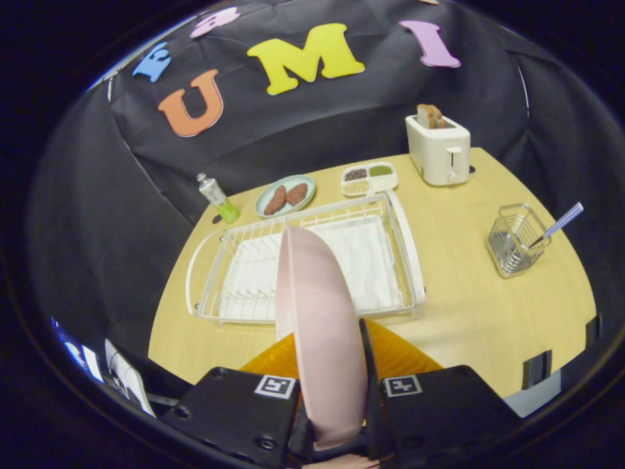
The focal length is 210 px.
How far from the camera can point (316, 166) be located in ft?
2.593

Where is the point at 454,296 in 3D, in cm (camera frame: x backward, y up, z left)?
(-26.6, -11.4, -22.4)

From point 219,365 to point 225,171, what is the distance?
0.805m

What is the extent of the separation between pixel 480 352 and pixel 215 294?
0.574 metres

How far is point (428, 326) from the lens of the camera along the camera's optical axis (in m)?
0.251

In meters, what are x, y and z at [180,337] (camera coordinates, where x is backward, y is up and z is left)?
(-0.426, -0.316, 0.386)

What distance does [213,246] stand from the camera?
0.658 metres

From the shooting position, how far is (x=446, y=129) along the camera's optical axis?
359 mm

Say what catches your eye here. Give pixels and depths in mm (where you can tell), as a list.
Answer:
- pink plate (317, 326): 91 mm
- wire basket (513, 241)
- white rack (376, 260): 376 mm
- spoon (562, 222)
- toaster (439, 149): 382 mm
- tabletop (472, 312): 229 mm

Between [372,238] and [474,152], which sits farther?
[474,152]

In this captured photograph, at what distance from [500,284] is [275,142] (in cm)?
82.9

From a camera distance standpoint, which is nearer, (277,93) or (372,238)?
(372,238)

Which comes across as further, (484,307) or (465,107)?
(465,107)

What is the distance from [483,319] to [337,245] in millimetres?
328

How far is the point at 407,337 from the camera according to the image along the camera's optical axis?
0.254m

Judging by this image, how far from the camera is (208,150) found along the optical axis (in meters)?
0.728

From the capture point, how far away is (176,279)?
2.070 feet

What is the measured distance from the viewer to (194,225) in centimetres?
102.9
